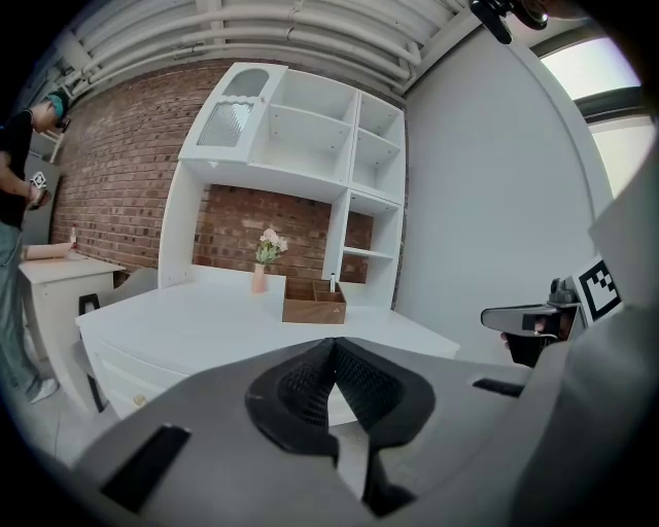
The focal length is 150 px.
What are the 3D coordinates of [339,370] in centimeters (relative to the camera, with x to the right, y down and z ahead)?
(0.6, 7.5, 9.5)

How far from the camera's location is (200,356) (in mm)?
208

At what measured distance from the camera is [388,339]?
1.338ft

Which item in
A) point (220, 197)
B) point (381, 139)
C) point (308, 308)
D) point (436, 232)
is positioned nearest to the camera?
point (308, 308)

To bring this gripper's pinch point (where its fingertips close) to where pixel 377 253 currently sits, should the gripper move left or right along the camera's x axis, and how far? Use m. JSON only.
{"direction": "right", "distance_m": 0.195}

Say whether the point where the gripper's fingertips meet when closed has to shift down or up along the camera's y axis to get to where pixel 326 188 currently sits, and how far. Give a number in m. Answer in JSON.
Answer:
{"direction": "up", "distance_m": 0.379}

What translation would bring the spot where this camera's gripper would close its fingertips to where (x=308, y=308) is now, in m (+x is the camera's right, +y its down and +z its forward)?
(-0.073, 0.081, 0.332)

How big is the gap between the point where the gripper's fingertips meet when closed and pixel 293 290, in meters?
0.449

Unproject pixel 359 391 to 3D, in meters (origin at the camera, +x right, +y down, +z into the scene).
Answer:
(0.017, 0.076, 0.075)

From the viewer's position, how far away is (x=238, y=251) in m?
0.770

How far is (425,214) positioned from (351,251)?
67.6 centimetres

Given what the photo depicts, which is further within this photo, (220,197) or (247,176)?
(220,197)

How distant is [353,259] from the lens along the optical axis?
3.169 feet

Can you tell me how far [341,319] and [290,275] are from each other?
18.89 inches

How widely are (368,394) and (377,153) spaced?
1.001 meters

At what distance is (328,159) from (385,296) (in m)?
0.819

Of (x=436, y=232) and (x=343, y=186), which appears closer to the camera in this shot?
(x=343, y=186)

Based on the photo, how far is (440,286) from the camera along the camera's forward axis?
2.545ft

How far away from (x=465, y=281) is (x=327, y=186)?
0.809m

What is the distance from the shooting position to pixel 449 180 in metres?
0.744

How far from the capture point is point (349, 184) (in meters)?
0.604

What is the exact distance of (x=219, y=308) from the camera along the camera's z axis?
423 mm

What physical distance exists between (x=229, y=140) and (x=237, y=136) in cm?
3.6

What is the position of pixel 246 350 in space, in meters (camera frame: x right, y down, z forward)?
(-0.170, 0.179, 0.268)

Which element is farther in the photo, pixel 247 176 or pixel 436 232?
pixel 436 232

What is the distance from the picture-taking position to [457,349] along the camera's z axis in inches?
13.77

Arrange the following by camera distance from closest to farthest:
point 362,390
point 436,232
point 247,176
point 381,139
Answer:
point 362,390 < point 247,176 < point 381,139 < point 436,232
